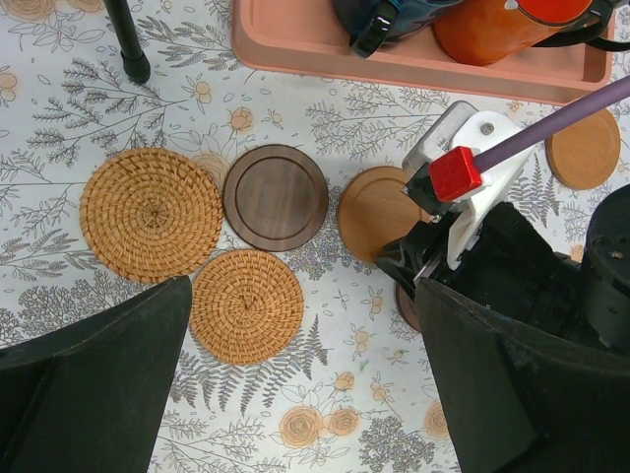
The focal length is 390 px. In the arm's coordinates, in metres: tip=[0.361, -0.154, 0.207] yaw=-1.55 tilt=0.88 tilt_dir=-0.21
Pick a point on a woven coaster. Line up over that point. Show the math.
Woven coaster: pixel (152, 216)
Spot straight below the gripper: (248, 254)
Gap right in the picture ~ -0.076 m
Gap up in the picture ~ 0.031 m
Picture right, in the arm's axes = (cos(yaw), sin(yaw)) = (cos(-1.55), sin(-1.55)) = (0.021, -1.000)
Picture up, in the arm's axes = (-sin(yaw), cos(yaw)) = (1.000, 0.021)
Move = gap right * picture right + gap up * picture up = -0.076 * (0.021, -1.000) + 0.031 * (1.000, 0.021) = (0.029, 0.077) m
Target = tip + move = (0.361, -0.154) + (0.029, 0.077) = (0.390, -0.077) m
Distance to move = sqrt(0.029**2 + 0.077**2) = 0.082 m
Already lined up (within 0.02 m)? 0.082 >= 0.02, so no
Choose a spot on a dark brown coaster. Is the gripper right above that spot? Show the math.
Dark brown coaster: pixel (274, 187)
Spot straight below the gripper: (248, 254)
Gap right in the picture ~ 0.021 m
Gap up in the picture ~ 0.056 m
Picture right, in the arm's axes = (cos(yaw), sin(yaw)) = (cos(-1.55), sin(-1.55)) = (0.021, -1.000)
Picture up, in the arm's axes = (-sin(yaw), cos(yaw)) = (1.000, 0.021)
Move = gap right * picture right + gap up * picture up = 0.021 * (0.021, -1.000) + 0.056 * (1.000, 0.021) = (0.056, -0.020) m
Target = tip + move = (0.361, -0.154) + (0.056, -0.020) = (0.417, -0.174) m
Distance to move = sqrt(0.056**2 + (-0.020)**2) = 0.059 m
Lined up (within 0.02 m)? 0.059 >= 0.02, so no
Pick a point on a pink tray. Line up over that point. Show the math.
Pink tray: pixel (291, 34)
Spot straight below the gripper: (248, 254)
Gap right in the picture ~ 0.033 m
Gap up in the picture ~ 0.178 m
Picture right, in the arm's axes = (cos(yaw), sin(yaw)) = (cos(-1.55), sin(-1.55)) = (0.021, -1.000)
Picture up, in the arm's axes = (-sin(yaw), cos(yaw)) = (1.000, 0.021)
Move = gap right * picture right + gap up * picture up = 0.033 * (0.021, -1.000) + 0.178 * (1.000, 0.021) = (0.179, -0.029) m
Target = tip + move = (0.361, -0.154) + (0.179, -0.029) = (0.540, -0.183) m
Distance to move = sqrt(0.179**2 + (-0.029)**2) = 0.181 m
Already lined up (within 0.02 m)? 0.181 >= 0.02, so no
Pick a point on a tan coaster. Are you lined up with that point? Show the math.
Tan coaster: pixel (583, 153)
Spot straight below the gripper: (248, 254)
Gap right in the picture ~ 0.342 m
Gap up in the picture ~ 0.100 m
Picture right, in the arm's axes = (cos(yaw), sin(yaw)) = (cos(-1.55), sin(-1.55)) = (0.021, -1.000)
Picture up, in the arm's axes = (-sin(yaw), cos(yaw)) = (1.000, 0.021)
Move = gap right * picture right + gap up * picture up = 0.342 * (0.021, -1.000) + 0.100 * (1.000, 0.021) = (0.107, -0.340) m
Target = tip + move = (0.361, -0.154) + (0.107, -0.340) = (0.468, -0.494) m
Distance to move = sqrt(0.107**2 + (-0.340)**2) = 0.356 m
Lined up (within 0.02 m)? 0.356 >= 0.02, so no
